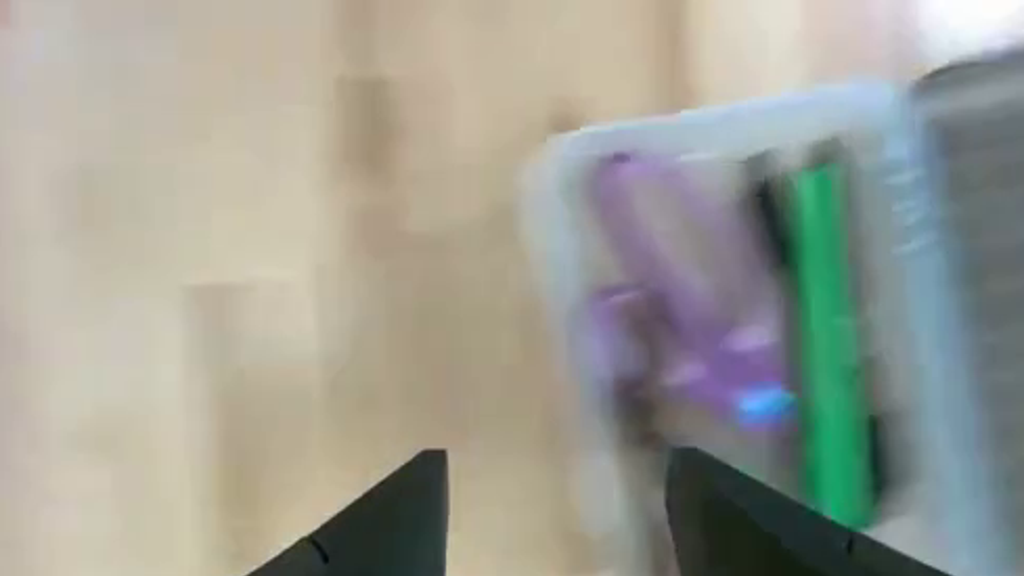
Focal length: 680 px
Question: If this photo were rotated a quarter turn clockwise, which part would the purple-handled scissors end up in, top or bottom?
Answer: bottom

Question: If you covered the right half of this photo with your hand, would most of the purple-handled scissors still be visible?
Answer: no

